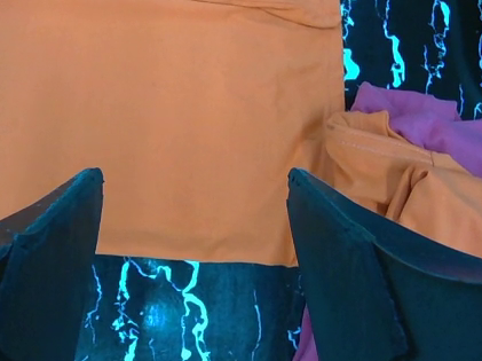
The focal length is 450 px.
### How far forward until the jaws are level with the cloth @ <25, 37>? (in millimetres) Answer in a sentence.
Projected onto the approach axis, the distance from the fingertips to the cloth @ <25, 37> comes to 205 millimetres.

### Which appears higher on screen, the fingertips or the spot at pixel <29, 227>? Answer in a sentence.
The fingertips are higher in the camera image.

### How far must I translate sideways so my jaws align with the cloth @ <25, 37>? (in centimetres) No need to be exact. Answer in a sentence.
Lining my fingers up with the cloth @ <25, 37> takes a sideways move of 14 centimetres to the left.

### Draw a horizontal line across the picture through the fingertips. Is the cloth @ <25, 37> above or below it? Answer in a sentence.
In the picture, the cloth @ <25, 37> is above the fingertips.

